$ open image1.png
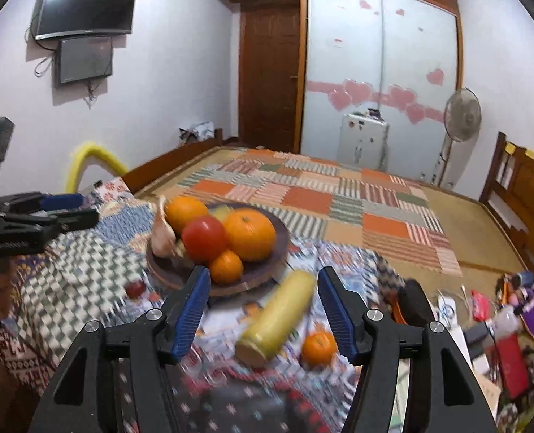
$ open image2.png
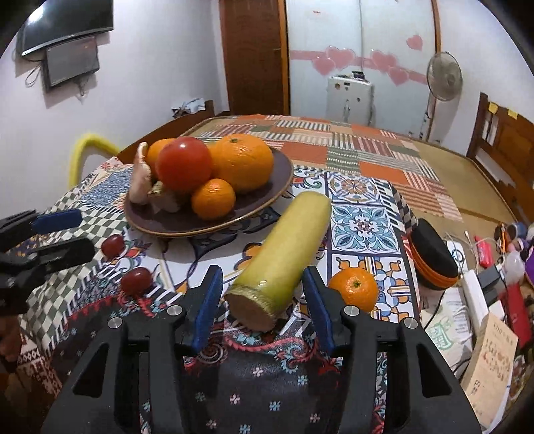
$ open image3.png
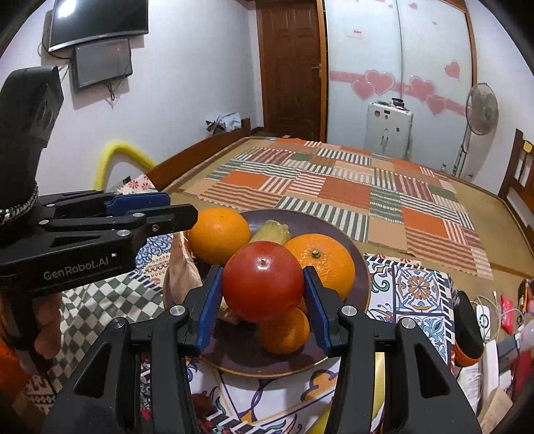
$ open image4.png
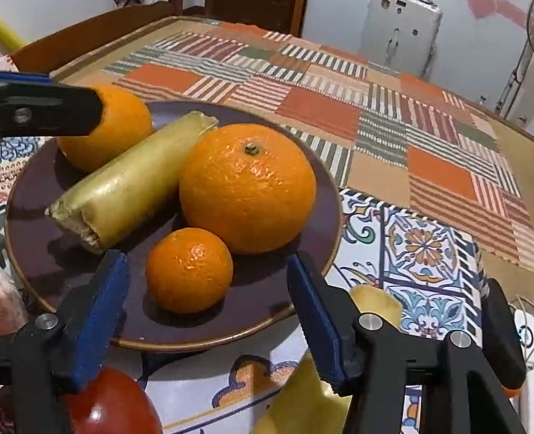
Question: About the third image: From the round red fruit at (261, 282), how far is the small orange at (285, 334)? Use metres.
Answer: About 0.051 m.

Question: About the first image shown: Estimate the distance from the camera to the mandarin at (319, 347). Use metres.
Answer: 0.163 m.

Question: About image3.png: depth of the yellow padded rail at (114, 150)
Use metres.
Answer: It's about 1.015 m away.

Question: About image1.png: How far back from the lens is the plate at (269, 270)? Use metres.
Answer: Close to 0.239 m.

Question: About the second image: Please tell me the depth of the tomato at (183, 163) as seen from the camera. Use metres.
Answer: That's 0.144 m.

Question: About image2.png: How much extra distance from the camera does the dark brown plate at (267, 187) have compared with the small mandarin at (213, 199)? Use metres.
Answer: Something like 0.043 m.

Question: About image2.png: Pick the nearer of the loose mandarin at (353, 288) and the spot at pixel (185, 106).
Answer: Going with the loose mandarin at (353, 288).

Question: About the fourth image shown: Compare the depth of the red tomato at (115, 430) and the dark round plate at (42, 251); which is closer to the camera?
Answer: The closer one is the red tomato.

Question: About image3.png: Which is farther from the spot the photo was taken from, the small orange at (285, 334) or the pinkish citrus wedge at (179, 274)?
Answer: The pinkish citrus wedge, it's more distant.

